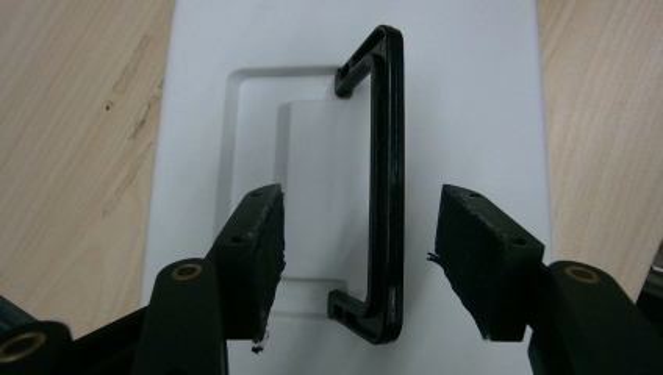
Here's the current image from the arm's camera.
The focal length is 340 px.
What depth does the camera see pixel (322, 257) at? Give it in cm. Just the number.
14.8
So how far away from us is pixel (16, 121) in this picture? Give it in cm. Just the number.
20.5
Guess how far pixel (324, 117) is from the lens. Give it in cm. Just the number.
15.8
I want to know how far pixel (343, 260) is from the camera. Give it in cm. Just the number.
14.6
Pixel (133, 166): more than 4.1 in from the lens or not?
Yes.
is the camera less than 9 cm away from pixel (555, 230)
No.
